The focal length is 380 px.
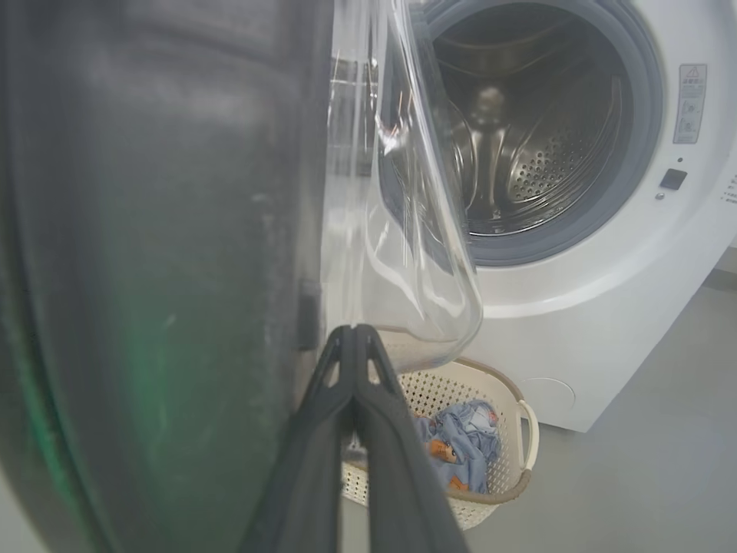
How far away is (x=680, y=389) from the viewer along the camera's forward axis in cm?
77.8

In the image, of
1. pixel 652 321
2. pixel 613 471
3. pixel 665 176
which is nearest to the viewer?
pixel 665 176

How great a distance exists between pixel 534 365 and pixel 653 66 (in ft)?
1.33

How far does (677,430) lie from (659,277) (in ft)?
1.38

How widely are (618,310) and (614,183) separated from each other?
171 millimetres

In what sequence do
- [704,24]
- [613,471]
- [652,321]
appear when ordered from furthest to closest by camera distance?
[613,471]
[652,321]
[704,24]

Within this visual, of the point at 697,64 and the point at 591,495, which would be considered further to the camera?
the point at 591,495

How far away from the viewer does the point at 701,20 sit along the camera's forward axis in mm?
329

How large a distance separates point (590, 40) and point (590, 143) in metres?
0.11

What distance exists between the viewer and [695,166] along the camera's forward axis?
399 mm

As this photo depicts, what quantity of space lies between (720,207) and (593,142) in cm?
14.9

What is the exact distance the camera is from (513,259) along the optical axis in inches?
20.12

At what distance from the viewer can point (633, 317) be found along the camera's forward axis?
495 millimetres

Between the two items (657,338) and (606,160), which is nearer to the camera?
(606,160)

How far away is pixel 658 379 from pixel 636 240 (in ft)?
1.68

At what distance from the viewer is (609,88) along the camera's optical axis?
0.40m

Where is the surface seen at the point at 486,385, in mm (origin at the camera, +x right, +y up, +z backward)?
(181, -169, -588)

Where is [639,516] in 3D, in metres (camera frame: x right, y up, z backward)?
(0.399, -0.353, -0.549)

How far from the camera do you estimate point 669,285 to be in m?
0.46

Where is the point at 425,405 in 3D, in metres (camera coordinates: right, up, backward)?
(0.096, -0.217, -0.640)

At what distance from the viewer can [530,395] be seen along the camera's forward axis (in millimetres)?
612

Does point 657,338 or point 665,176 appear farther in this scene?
point 657,338

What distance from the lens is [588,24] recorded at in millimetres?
359
